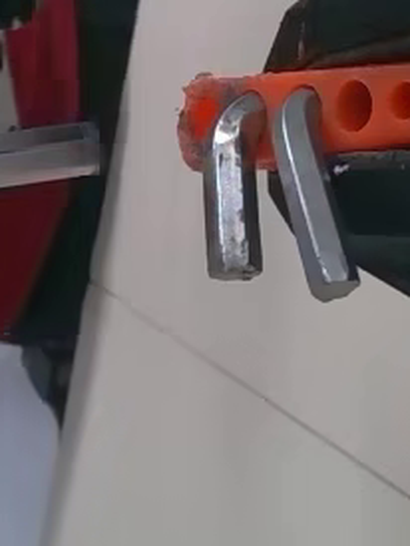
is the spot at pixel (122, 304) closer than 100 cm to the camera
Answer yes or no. Yes.
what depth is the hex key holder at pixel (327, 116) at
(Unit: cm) It's roughly 7.3 cm from the lens.
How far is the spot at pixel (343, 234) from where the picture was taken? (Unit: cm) The depth is 7.0 cm.
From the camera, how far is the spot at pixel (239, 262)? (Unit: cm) I'd estimate 7.3 cm.
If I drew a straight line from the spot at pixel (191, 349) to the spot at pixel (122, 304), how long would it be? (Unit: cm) My estimate is 14.2 cm.
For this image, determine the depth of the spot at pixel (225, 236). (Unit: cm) It's 7.3 cm away.
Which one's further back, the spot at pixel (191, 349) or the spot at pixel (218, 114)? The spot at pixel (191, 349) sits farther back.
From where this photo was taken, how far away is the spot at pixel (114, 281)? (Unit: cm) The depth is 65.5 cm.
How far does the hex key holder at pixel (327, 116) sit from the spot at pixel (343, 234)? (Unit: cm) Around 1.2 cm, point to point.
